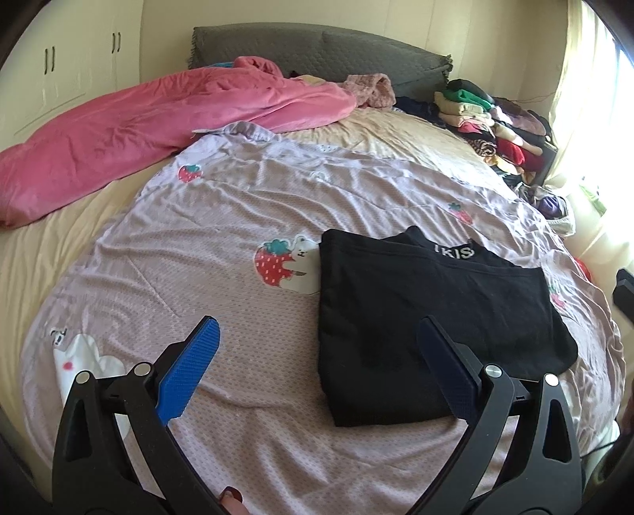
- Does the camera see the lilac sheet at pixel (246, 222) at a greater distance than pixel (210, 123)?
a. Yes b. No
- b
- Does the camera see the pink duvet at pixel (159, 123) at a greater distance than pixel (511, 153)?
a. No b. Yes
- a
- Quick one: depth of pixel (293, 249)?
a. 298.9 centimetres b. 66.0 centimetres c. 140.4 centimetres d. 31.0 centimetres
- d
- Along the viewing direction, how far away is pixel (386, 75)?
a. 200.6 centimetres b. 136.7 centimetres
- b
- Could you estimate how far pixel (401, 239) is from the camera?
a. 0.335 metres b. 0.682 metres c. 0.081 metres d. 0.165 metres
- a
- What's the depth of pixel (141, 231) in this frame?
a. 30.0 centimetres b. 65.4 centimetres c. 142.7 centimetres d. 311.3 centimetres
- a
